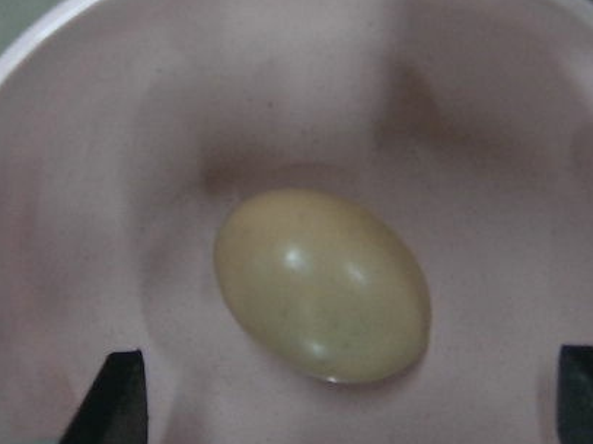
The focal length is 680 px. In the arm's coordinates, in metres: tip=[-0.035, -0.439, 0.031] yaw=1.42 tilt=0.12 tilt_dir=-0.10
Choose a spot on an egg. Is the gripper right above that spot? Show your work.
Egg: at (321, 281)
Going straight down, the gripper lands at: (346, 366)
Gap right in the image ≈ -0.005 m
Gap up in the image ≈ 0.021 m
Image right, in the arm's axes = (cos(yaw), sin(yaw)) = (cos(1.42), sin(1.42)) = (0.150, 0.989)
Image up, in the arm's axes = (-sin(yaw), cos(yaw)) = (-0.989, 0.150)
Move = gap right × image right + gap up × image up = -0.005 × (0.150, 0.989) + 0.021 × (-0.989, 0.150) = (-0.022, -0.002) m
Goal = tip + move = (-0.035, -0.439) + (-0.022, -0.002) = (-0.057, -0.441) m
Length of the move = √((-0.022)² + (-0.002)²) = 0.022 m
Lined up (within 0.02 m)? 0.022 ≥ 0.02, so no
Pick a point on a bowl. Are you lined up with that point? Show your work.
Bowl: at (401, 70)
Going straight down, the gripper lands at: (346, 366)
Gap right in the image ≈ 0.016 m
Gap up in the image ≈ 0.067 m
Image right, in the arm's axes = (cos(yaw), sin(yaw)) = (cos(1.42), sin(1.42)) = (0.150, 0.989)
Image up, in the arm's axes = (-sin(yaw), cos(yaw)) = (-0.989, 0.150)
Move = gap right × image right + gap up × image up = 0.016 × (0.150, 0.989) + 0.067 × (-0.989, 0.150) = (-0.064, 0.026) m
Goal = tip + move = (-0.035, -0.439) + (-0.064, 0.026) = (-0.099, -0.413) m
Length of the move = √((-0.064)² + 0.026²) = 0.069 m
Lined up (within 0.02 m)? 0.069 ≥ 0.02, so no
